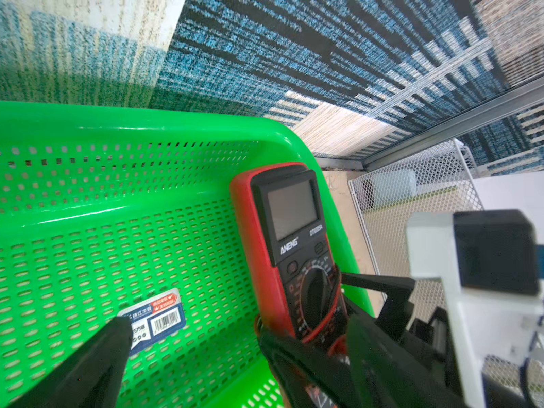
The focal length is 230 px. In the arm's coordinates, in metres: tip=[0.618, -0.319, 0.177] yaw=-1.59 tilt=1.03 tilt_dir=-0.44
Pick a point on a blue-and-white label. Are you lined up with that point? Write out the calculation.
Blue-and-white label: at (157, 316)
Spot straight below the gripper: (153, 319)
Offset right in the picture ≈ 0.003 m
Offset up in the picture ≈ 0.002 m
Picture right, in the arm's axes = (cos(yaw), sin(yaw)) = (cos(-1.59), sin(-1.59)) = (-0.019, -1.000)
Picture up, in the arm's axes = (-sin(yaw), cos(yaw)) = (1.000, -0.019)
Move = offset right × picture right + offset up × picture up = 0.003 × (-0.019, -1.000) + 0.002 × (1.000, -0.019) = (0.002, -0.003) m
Goal = tip + move = (0.618, -0.319) + (0.002, -0.003) = (0.620, -0.322) m
Distance to move = √(0.002² + (-0.003)²) = 0.004 m
Lined up (within 0.02 m)? 0.004 < 0.02, so yes
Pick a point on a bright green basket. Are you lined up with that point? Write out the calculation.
Bright green basket: at (80, 210)
Spot straight below the gripper: (153, 319)
Offset right in the picture ≈ -0.073 m
Offset up in the picture ≈ 0.079 m
Picture right, in the arm's axes = (cos(yaw), sin(yaw)) = (cos(-1.59), sin(-1.59)) = (-0.019, -1.000)
Picture up, in the arm's axes = (-sin(yaw), cos(yaw)) = (1.000, -0.019)
Move = offset right × picture right + offset up × picture up = -0.073 × (-0.019, -1.000) + 0.079 × (1.000, -0.019) = (0.080, 0.071) m
Goal = tip + move = (0.618, -0.319) + (0.080, 0.071) = (0.698, -0.248) m
Distance to move = √(0.080² + 0.071²) = 0.107 m
Lined up (within 0.02 m)? 0.107 ≥ 0.02, so no
